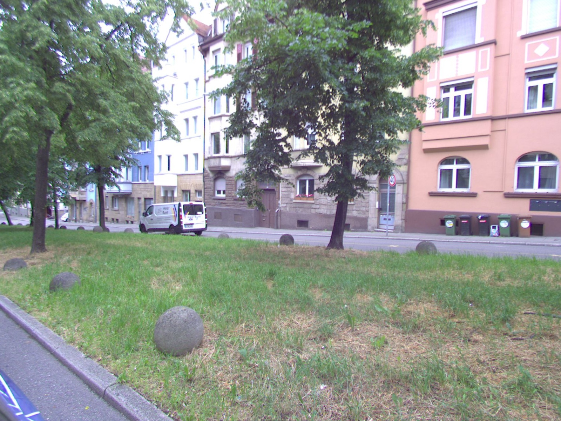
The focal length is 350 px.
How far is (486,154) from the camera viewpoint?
51.1ft

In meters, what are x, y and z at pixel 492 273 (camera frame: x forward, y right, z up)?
(5.69, 3.45, -1.00)

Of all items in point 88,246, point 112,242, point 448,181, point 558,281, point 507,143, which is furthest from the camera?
point 448,181

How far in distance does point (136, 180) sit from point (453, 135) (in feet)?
107

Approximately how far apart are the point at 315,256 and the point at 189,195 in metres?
27.5

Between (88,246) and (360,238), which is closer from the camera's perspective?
(88,246)

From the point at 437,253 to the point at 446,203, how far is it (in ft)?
32.3

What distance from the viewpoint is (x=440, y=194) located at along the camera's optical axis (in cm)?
1681

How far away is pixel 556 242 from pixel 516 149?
14.3ft

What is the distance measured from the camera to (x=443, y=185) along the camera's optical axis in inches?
679

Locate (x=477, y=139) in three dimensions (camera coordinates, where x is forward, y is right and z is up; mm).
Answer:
(15612, 8804, 3063)

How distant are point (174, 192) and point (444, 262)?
1177 inches

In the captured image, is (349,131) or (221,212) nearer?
(349,131)

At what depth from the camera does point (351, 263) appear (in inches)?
278

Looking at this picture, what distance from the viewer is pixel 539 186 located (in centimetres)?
1447

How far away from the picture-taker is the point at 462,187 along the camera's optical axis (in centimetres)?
2014

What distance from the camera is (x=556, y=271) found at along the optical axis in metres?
5.83

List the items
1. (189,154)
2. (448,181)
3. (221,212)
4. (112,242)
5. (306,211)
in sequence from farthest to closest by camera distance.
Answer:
(189,154) > (221,212) > (306,211) > (448,181) > (112,242)

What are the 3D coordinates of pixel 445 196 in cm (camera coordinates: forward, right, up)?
(1676, 792, 66)

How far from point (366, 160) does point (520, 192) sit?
436 inches

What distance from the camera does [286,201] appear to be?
23.6m

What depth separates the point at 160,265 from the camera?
24.7 feet

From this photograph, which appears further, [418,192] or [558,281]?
[418,192]
